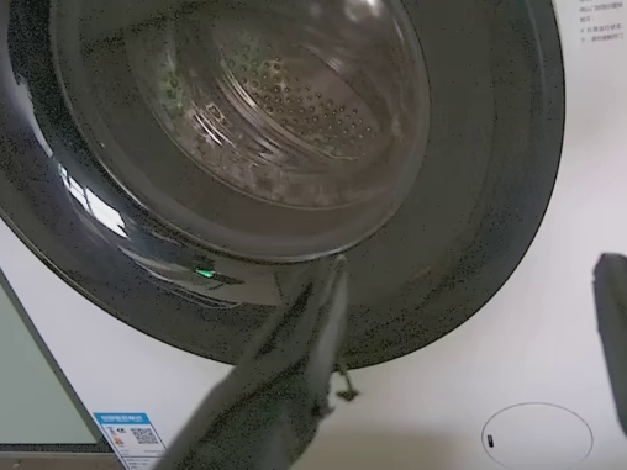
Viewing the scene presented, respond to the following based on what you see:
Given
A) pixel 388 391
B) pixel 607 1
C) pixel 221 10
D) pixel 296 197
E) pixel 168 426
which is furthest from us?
pixel 168 426

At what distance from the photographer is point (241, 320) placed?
57.2 centimetres

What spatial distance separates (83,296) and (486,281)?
1.194 feet

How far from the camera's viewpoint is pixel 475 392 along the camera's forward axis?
586mm

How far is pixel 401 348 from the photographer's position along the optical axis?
52.0 centimetres

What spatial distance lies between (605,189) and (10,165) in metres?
0.481

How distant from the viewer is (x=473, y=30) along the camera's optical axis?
0.380m

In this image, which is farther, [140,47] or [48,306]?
[48,306]

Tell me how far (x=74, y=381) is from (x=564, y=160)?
56.8 cm

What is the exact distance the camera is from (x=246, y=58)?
19.13 inches

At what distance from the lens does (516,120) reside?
1.295 feet

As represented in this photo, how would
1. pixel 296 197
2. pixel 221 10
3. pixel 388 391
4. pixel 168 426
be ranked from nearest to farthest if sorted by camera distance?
pixel 221 10, pixel 296 197, pixel 388 391, pixel 168 426

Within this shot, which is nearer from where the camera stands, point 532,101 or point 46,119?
point 532,101

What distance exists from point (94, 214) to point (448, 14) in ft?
1.154

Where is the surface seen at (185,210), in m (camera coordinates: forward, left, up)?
(0.568, 0.107, 0.023)

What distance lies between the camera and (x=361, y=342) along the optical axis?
0.538 metres

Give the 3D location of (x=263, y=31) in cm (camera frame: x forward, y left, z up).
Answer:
(46.9, 3.8, 15.4)

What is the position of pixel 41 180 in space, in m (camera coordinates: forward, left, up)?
(0.564, 0.219, 0.047)

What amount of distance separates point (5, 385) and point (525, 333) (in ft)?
1.945

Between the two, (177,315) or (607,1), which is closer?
(607,1)

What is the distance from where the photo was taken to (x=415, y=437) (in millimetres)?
643

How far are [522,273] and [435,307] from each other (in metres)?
0.082

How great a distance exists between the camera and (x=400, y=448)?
0.657 metres
